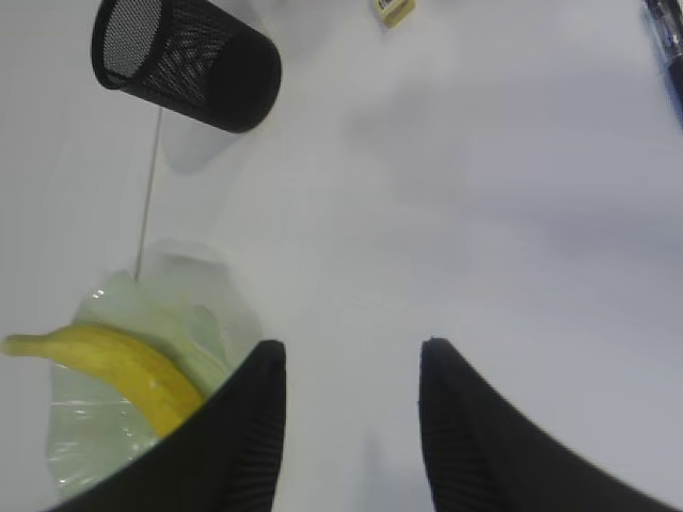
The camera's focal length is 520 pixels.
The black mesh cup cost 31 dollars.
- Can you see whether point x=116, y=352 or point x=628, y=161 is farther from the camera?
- Point x=116, y=352
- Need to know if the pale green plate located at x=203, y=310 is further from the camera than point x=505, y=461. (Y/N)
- Y
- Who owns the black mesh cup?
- Can't tell from the photo
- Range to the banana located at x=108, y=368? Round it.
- 16 inches
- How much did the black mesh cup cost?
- 31 dollars
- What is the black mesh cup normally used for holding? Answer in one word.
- Pens
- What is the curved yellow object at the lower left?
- A banana
